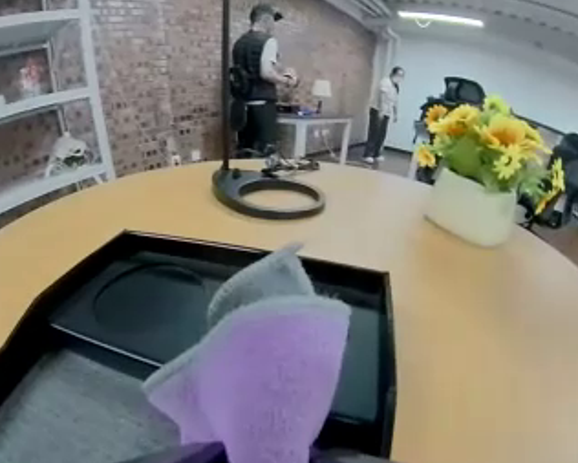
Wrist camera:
Of the surface at 171,119 and the cloth at 271,394, the camera is closer to the cloth at 271,394.
Seen from the camera, the surface at 456,452 lies at a depth of 11 cm.
Relative to the camera, the surface at 75,218 sits at a depth of 36 cm.
The straight-line distance between the cloth at 271,394 and the surface at 207,297 is 12 cm.
The Euclidean distance from the surface at 75,218 to the surface at 72,374 measures 32 cm.
The direct distance between the surface at 357,301 and the surface at 171,119 works out to 264 cm.
Between the surface at 147,368 and the surface at 357,301, the lens is nearest to the surface at 147,368.
From the lens, the surface at 72,374 is about 12 cm away.
